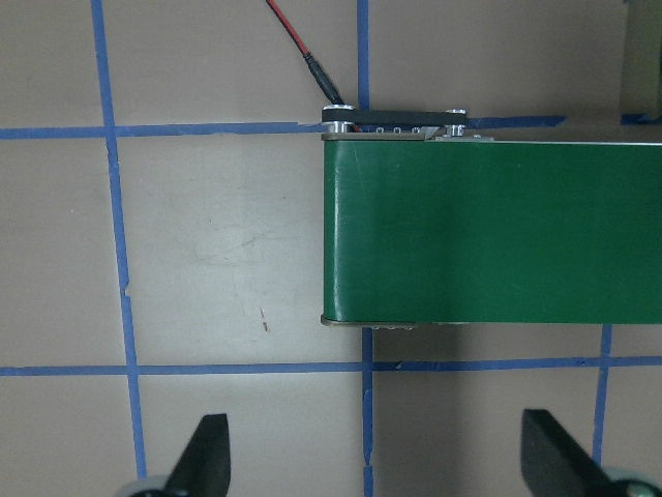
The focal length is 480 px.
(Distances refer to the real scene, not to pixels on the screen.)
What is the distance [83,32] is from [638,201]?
502 millimetres

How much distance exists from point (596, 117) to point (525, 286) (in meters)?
0.181

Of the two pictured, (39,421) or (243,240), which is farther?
(39,421)

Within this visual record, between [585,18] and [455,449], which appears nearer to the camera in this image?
[585,18]

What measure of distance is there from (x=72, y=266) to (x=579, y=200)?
468 millimetres

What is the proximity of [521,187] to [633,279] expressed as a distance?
0.398 feet

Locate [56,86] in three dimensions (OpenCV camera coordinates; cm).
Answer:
(-25.7, -15.2, 44.4)

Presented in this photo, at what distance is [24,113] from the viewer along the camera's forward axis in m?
0.448

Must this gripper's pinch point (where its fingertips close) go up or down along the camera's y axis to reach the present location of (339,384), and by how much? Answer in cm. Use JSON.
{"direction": "down", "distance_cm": 8.0}

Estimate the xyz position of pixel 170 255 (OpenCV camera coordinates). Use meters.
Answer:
(-0.160, 0.005, 0.470)

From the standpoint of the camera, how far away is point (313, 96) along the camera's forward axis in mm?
443

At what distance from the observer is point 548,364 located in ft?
1.586

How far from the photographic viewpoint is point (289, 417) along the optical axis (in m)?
0.499

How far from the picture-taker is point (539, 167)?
0.382m

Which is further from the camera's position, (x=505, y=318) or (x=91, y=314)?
(x=91, y=314)

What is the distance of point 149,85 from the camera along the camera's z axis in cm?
44.3

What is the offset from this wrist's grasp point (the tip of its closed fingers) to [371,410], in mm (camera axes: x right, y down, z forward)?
(27, 108, 336)

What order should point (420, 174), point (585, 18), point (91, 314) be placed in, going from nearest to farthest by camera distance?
point (420, 174) → point (585, 18) → point (91, 314)

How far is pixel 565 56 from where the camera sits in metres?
0.435

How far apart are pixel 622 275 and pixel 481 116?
184mm

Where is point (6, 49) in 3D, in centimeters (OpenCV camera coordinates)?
(-30.1, -18.5, 43.8)

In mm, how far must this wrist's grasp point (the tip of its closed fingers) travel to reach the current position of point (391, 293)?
241

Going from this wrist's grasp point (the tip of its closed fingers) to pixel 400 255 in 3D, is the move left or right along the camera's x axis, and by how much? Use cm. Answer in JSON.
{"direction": "right", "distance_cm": 4.3}

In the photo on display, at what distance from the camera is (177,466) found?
0.117m

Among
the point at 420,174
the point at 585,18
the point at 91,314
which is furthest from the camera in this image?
the point at 91,314

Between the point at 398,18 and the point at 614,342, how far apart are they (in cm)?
37.8

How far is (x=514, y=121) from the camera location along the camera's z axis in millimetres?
445
